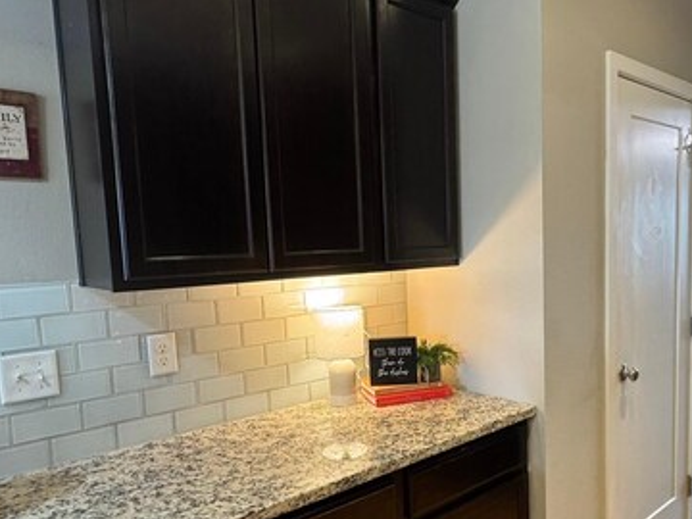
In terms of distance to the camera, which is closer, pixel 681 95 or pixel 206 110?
pixel 206 110

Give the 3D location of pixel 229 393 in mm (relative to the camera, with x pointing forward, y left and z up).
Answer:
(1909, 361, -439)

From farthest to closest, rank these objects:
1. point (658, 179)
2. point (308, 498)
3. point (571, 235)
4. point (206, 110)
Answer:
point (658, 179) → point (571, 235) → point (206, 110) → point (308, 498)

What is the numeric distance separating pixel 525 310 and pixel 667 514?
1447 mm

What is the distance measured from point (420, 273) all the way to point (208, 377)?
893 millimetres

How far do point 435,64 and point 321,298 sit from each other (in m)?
0.91

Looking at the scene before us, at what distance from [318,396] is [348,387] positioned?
0.15m

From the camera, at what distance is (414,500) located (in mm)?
1549

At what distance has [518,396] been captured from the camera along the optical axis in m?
1.89

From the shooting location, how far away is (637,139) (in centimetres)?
213

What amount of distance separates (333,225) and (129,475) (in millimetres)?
864

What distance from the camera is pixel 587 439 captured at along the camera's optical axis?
6.41 ft

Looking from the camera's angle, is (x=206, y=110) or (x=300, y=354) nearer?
(x=206, y=110)

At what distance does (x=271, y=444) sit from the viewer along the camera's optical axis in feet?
5.49

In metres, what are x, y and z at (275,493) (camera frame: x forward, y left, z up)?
(1.33, 0.15, -0.54)

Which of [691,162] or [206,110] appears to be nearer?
[206,110]

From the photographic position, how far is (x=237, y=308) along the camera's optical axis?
1.93 m

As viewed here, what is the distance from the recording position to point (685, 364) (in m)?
2.41

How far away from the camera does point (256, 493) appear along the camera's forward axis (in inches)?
52.6

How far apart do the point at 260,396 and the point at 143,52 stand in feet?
3.54

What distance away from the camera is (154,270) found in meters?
1.49

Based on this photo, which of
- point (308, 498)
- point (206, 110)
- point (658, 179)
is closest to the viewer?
point (308, 498)

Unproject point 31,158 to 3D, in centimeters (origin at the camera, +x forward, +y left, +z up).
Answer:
(166, 79, 25)
